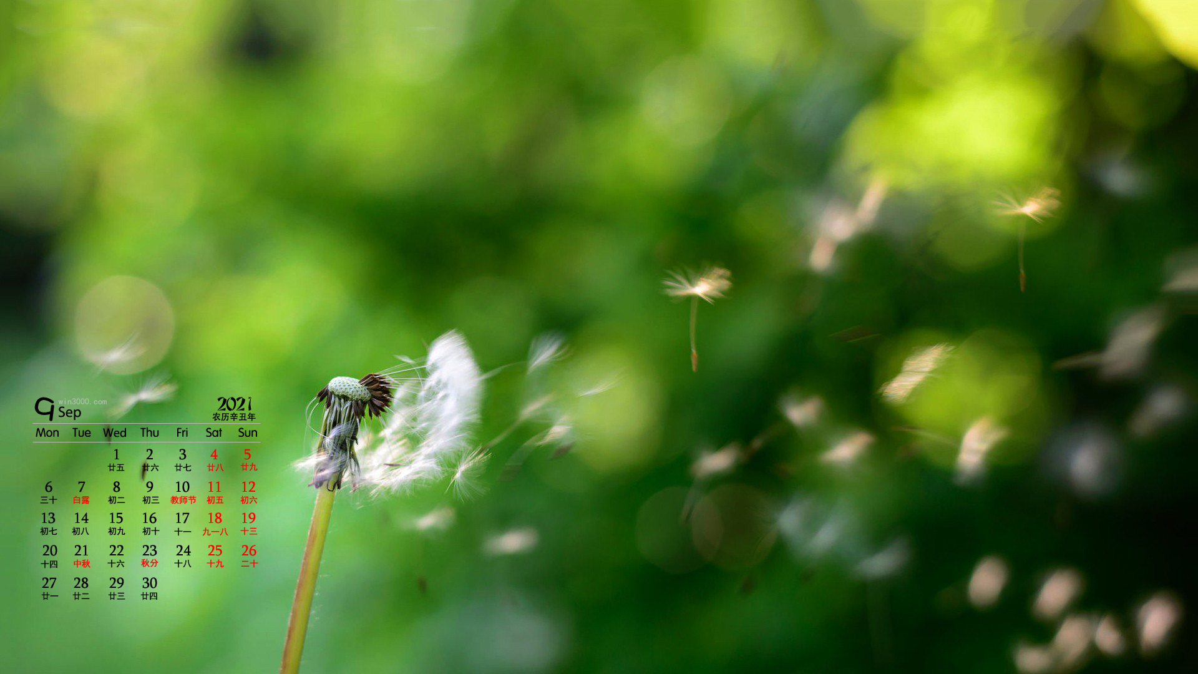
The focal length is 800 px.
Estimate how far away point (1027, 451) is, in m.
0.110
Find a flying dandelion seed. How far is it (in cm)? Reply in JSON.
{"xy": [1033, 213], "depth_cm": 10.6}
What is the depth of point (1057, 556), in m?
0.110
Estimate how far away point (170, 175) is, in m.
0.116
